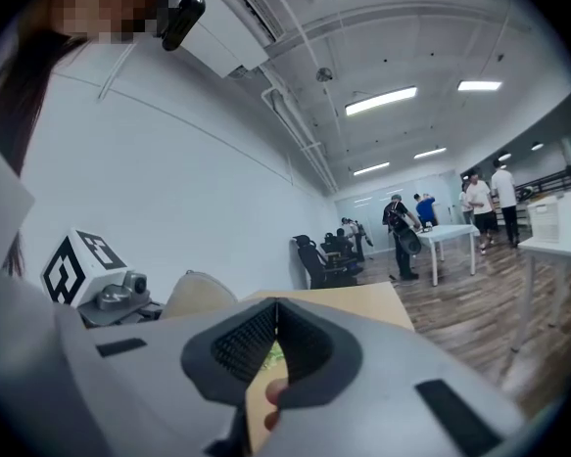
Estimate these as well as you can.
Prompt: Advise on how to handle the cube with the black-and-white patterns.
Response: Hold it gently by its edges so the printed patterns don't get scratched or smudged.

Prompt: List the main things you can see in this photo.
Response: A black-jawed gripper, a cube with black-and-white markers, office chairs, white tables, and several people are in a white-walled room.

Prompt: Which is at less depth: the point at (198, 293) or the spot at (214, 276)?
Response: point at (198, 293)

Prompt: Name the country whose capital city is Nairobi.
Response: Nairobi is the capital of Kenya.

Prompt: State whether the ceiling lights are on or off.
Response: Switched on

